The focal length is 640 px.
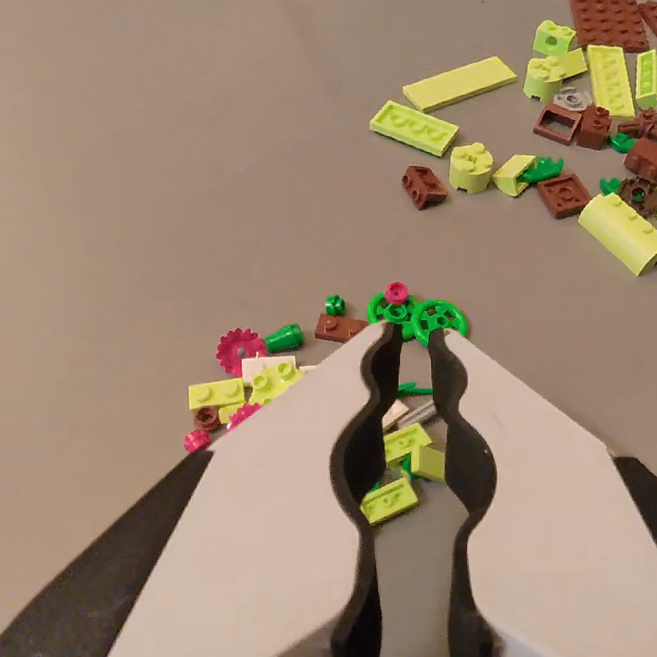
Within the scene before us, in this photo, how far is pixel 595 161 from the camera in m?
0.25

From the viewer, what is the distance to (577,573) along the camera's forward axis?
0.07 m

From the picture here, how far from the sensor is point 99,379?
0.21m

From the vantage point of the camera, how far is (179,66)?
0.30 meters

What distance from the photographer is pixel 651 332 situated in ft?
0.66

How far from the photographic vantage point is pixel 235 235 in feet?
0.79

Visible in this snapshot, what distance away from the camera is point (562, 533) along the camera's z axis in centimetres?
7.6

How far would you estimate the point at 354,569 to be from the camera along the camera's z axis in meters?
0.07
